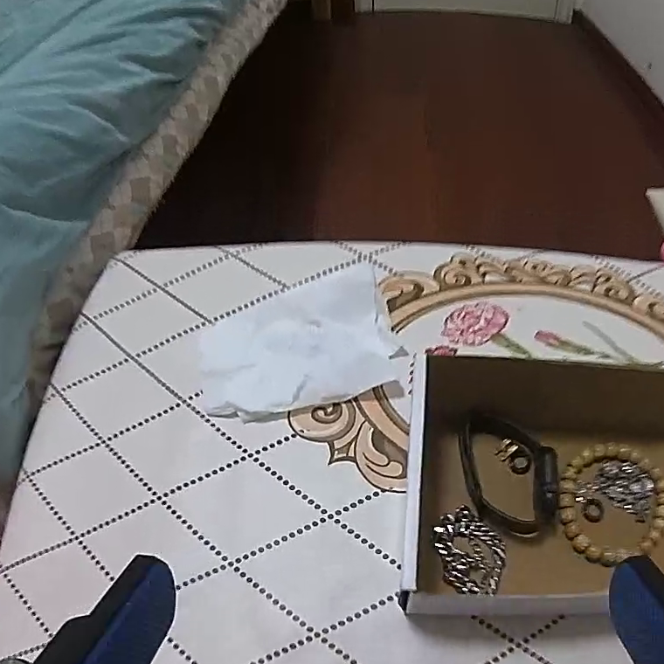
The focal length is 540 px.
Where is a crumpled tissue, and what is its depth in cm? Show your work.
Location: (297, 353)
Edges: (200, 363), (389, 326)
Size in pixels = sqrt((389 - 200)^2 + (363 - 326)^2) = 193 px
Actual size ≈ 13.0 cm
Distance = focal length * actual size / size in pixels = 540 * 13.0 / 193 = 36.4 cm
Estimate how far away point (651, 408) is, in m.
0.295
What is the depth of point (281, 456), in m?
0.317
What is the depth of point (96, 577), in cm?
27.4
